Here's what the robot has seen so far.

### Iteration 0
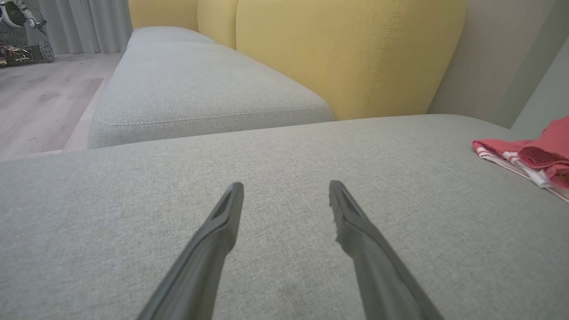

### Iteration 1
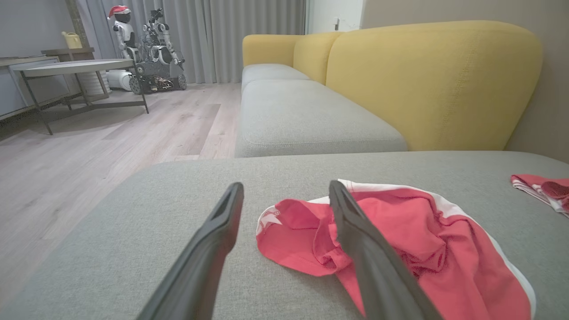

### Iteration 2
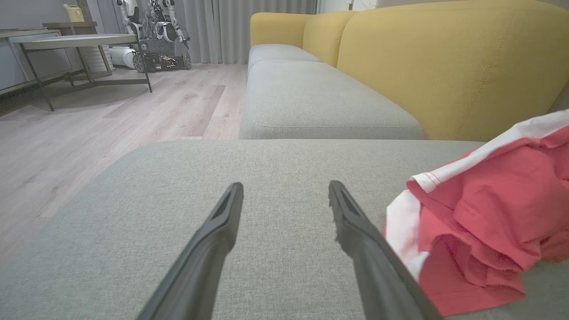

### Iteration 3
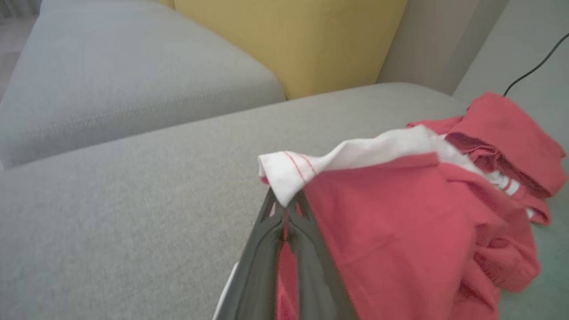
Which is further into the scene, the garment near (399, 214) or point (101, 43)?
point (101, 43)
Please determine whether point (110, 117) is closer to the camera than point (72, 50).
Yes.
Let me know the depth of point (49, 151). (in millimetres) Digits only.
319
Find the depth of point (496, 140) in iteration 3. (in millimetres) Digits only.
261
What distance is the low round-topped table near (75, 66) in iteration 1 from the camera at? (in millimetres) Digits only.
1479
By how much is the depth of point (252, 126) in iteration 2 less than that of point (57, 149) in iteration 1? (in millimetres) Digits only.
719
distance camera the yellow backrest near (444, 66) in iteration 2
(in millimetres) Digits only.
634
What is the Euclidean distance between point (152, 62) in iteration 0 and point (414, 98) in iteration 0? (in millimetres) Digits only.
798
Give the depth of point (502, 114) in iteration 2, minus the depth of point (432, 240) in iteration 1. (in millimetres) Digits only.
373
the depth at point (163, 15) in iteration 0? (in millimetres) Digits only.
2106
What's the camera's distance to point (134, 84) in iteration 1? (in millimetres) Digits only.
2704
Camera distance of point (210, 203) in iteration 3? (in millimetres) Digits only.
191
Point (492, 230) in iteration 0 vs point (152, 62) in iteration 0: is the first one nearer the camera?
Yes.
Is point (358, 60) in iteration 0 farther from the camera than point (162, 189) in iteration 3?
Yes.
